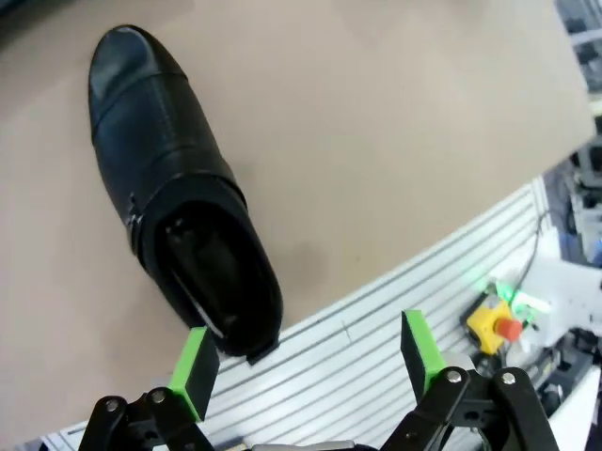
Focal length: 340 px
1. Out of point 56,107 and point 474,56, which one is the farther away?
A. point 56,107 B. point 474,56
B. point 474,56
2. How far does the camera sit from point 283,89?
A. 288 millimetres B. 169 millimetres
A. 288 millimetres
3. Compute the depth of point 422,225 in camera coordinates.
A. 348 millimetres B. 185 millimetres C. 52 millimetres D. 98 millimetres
A. 348 millimetres
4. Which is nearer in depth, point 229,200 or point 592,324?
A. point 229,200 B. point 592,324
A. point 229,200
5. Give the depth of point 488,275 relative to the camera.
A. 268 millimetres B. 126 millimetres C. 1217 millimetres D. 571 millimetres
D. 571 millimetres
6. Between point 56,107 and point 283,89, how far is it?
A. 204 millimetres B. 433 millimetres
A. 204 millimetres
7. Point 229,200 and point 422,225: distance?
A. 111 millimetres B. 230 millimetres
B. 230 millimetres
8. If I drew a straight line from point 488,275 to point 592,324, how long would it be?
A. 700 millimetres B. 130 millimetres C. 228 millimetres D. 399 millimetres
C. 228 millimetres
